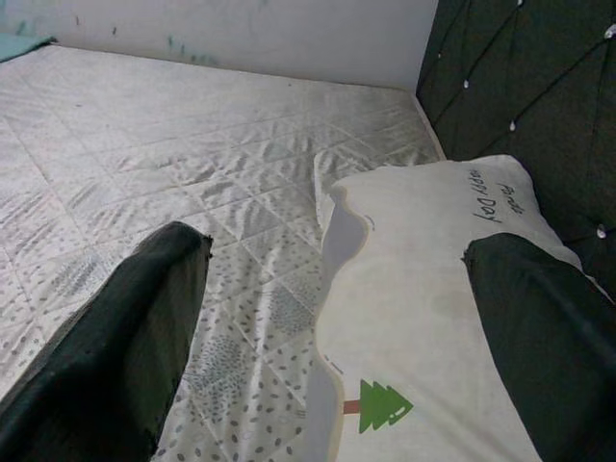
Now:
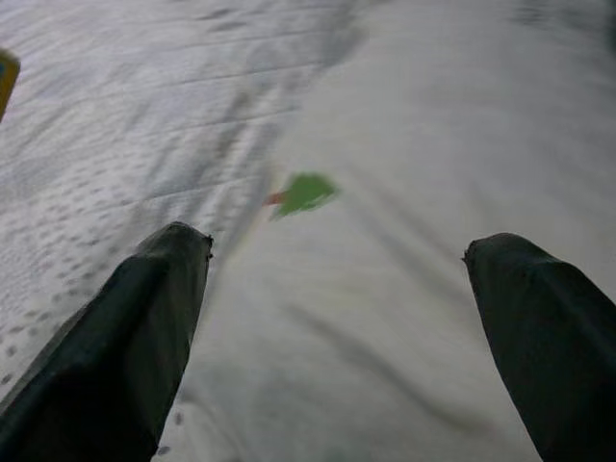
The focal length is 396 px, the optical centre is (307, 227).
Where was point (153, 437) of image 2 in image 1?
on the gripper
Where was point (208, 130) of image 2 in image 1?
[230, 305]
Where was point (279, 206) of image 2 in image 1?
[359, 417]
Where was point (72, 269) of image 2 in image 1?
out of view
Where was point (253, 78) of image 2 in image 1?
[254, 242]
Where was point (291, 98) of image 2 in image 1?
[292, 258]
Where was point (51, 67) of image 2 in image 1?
[67, 258]
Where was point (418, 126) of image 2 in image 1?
[455, 337]
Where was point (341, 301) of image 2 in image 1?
out of view
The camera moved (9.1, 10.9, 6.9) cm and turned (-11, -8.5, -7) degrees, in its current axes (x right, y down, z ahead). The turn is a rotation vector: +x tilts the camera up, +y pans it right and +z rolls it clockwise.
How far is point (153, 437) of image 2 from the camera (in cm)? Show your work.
Same point in image 1: it moves with the camera, so can't triangulate
Depth ≈ 7.2 cm
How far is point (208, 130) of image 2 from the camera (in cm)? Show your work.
Same point in image 1: (230, 305)
Lens distortion: small
With the camera's turn undone = (230, 305) rotated by (11, 8.5, 7) degrees = (286, 221)
Disparity in y = 221 - 130 = 91 px
Pixels from centre = 221 - 227 = -6 px
Depth = (focal length * move down - pixels from centre * move ahead) / disparity = (396 * 10.9 - (-6) * 6.9) / 91 = (4316.4 - (-41.4)) / 91 = 4357.8 / 91 = 47.9 cm
